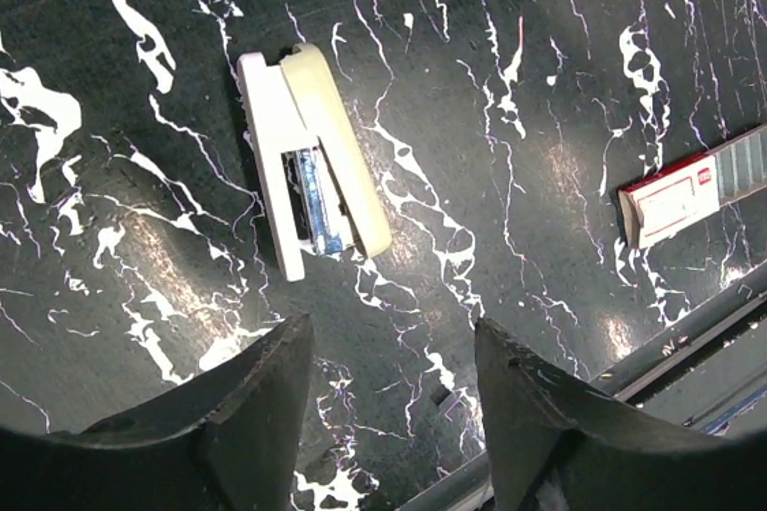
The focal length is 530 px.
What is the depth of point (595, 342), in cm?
35.8
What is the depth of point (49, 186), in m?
0.23
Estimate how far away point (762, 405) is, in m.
0.42
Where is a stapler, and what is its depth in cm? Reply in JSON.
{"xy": [296, 117], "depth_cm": 23.6}
